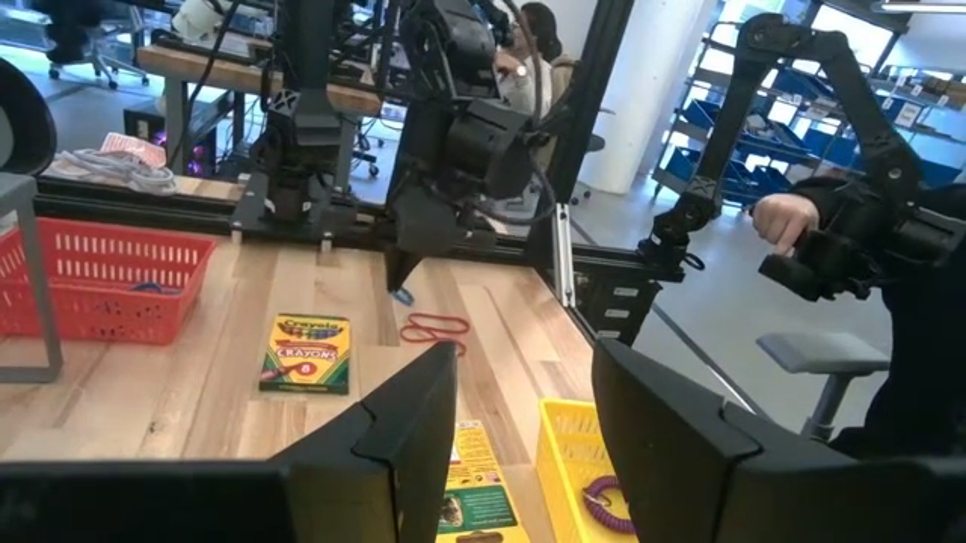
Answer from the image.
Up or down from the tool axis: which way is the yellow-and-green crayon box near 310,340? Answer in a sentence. For pointing at the yellow-and-green crayon box near 310,340, the required vertical shift in the gripper's frame is down.
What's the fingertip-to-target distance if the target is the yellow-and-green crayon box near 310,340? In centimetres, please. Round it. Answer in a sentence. The distance from the fingertips to the yellow-and-green crayon box near 310,340 is 39 centimeters.
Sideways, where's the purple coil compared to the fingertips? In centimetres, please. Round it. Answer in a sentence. The side-to-side move that centers the gripper on the purple coil is 7 centimeters to the right.
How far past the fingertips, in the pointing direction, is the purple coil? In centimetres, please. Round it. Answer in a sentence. Along the gripper's pointing direction, the purple coil lies ahead of the fingertips by 19 centimeters.
